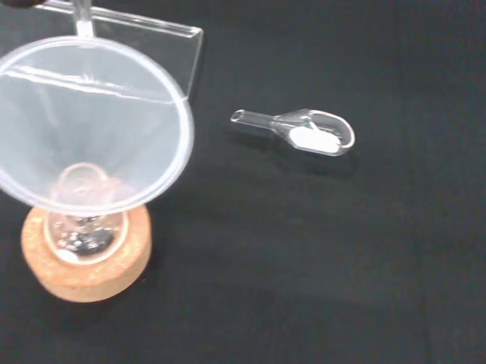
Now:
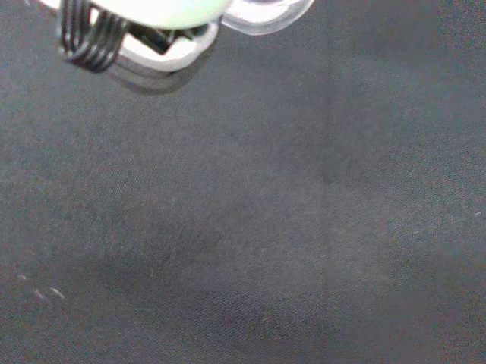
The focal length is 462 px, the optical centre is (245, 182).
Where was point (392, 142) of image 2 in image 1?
[443, 147]
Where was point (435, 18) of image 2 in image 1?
[462, 69]
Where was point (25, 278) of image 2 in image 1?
[281, 211]
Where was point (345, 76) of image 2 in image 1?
[414, 107]
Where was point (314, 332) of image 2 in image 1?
[413, 238]
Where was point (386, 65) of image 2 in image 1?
[436, 100]
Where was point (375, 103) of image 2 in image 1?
[432, 124]
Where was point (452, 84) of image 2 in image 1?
[473, 113]
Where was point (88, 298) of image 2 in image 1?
[312, 220]
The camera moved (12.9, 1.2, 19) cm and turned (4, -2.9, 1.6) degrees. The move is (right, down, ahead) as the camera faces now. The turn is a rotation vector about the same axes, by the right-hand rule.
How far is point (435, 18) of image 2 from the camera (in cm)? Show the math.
In image 1: (462, 69)
Lens distortion: small
With the camera's turn undone = (462, 69) rotated by (-4, 2.9, -1.6) degrees = (485, 94)
Disparity in y = 94 - 18 = 76 px
Pixels from centre = 94 - 182 = -88 px
Depth = (focal length * move down - pixels from centre * move ahead) / disparity = (462 * 1.2 - (-88) * 19) / 76 = (554.4 - (-1672)) / 76 = 2226.4 / 76 = 29.3 cm
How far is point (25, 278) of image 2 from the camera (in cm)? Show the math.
In image 1: (281, 211)
Lens distortion: small
With the camera's turn undone = (281, 211) rotated by (-4, 2.9, -1.6) degrees = (306, 242)
Disparity in x = 306 - 25 = 281 px
Pixels from centre = 306 - 245 = 61 px
Depth = (focal length * move right - pixels from centre * move ahead) / disparity = (462 * 12.9 - 61 * 19) / 281 = (5959.8 - 1159) / 281 = 4800.8 / 281 = 17.1 cm
